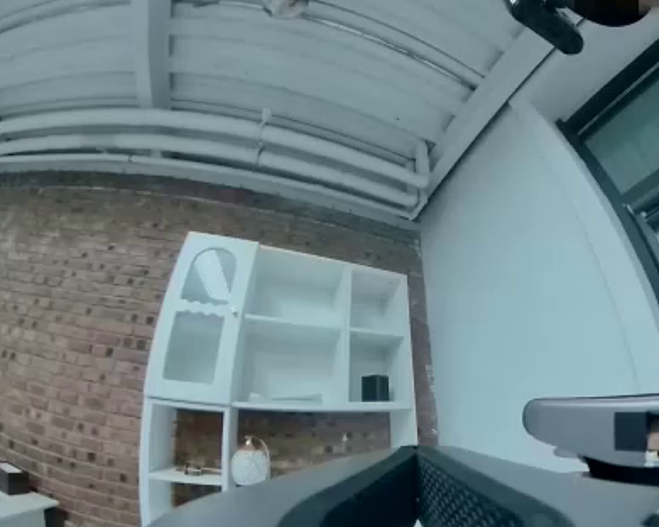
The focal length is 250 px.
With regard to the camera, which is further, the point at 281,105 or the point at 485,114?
the point at 281,105

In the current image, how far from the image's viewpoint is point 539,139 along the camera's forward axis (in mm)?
882

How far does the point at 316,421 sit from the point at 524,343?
3.216ft

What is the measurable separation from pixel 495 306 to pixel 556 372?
1.378 ft

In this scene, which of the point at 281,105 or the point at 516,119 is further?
the point at 281,105

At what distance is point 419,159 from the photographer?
1605mm

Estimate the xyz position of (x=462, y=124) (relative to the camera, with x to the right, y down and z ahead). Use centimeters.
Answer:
(74.1, -89.9, 139.2)

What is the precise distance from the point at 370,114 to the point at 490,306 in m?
1.39

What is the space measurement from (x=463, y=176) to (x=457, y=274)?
2.152ft

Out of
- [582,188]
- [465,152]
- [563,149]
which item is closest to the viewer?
[582,188]

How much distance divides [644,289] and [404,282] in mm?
991

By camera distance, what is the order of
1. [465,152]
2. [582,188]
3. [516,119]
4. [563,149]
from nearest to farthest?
[582,188], [563,149], [516,119], [465,152]

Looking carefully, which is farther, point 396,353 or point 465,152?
point 465,152

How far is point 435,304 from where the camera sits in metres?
1.46

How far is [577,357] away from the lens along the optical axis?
0.52 meters

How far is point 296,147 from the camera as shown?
1.41 meters

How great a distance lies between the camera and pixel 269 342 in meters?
1.17

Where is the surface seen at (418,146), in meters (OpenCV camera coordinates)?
(0.563, -0.836, 1.686)

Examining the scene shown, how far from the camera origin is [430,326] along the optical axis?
1454 mm

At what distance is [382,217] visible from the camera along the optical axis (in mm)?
1868

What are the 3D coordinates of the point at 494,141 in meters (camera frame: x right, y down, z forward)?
(0.872, -0.755, 1.242)

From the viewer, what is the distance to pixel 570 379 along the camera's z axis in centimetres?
51.7

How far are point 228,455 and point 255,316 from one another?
0.49 meters
